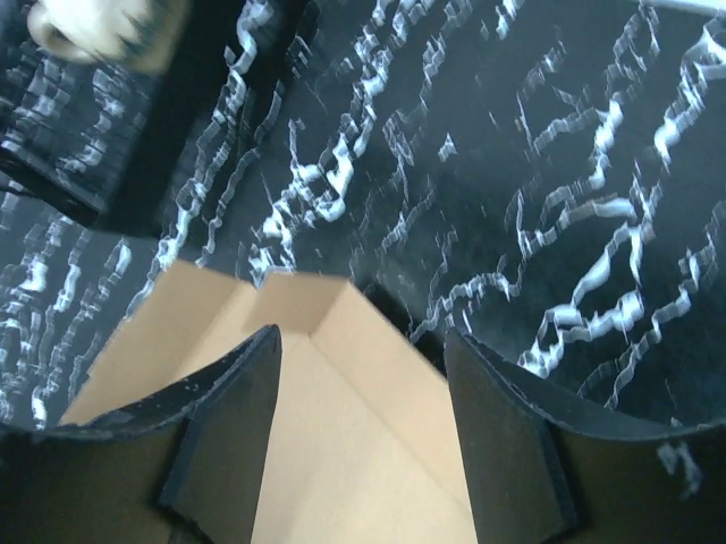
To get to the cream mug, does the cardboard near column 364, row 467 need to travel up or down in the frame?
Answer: up
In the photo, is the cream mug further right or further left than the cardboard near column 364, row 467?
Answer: left
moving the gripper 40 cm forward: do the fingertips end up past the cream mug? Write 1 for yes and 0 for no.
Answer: 1
